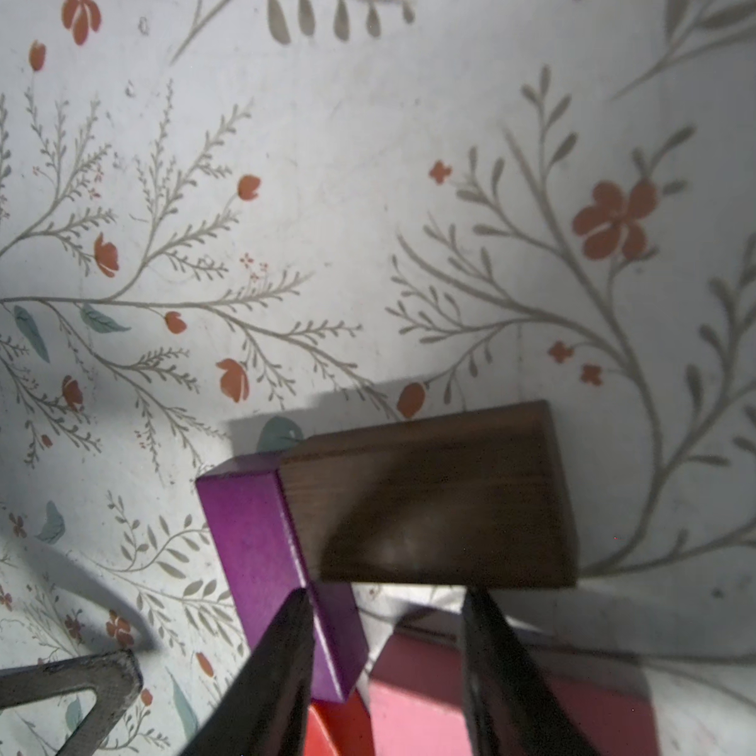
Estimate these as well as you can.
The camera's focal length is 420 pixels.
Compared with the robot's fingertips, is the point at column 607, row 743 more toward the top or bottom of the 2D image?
bottom
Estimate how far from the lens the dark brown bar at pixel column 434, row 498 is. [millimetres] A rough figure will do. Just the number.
81
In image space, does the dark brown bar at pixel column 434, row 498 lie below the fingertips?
no
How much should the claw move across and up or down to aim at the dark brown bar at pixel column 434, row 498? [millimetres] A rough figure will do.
right by 7 and up by 31
